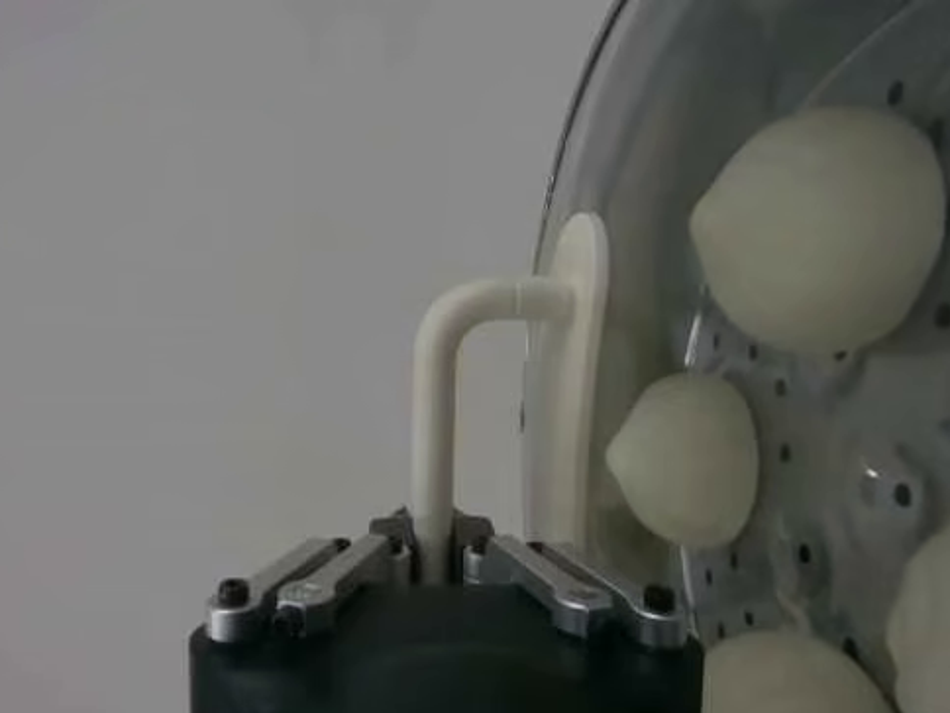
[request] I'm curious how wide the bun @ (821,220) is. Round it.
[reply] 6 centimetres wide.
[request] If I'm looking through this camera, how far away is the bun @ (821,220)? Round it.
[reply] Roughly 17 centimetres from the viewpoint.
